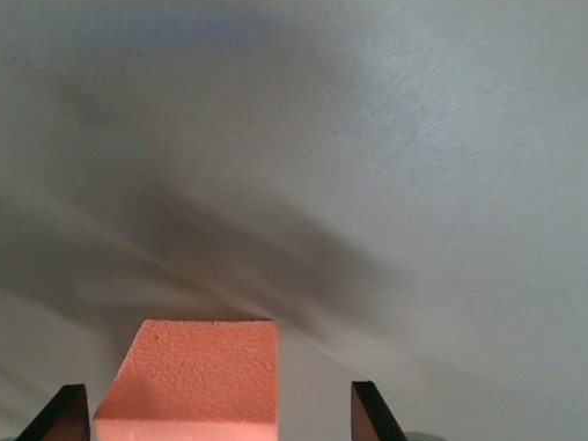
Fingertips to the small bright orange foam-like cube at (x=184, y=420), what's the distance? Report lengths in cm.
about 3.4 centimeters
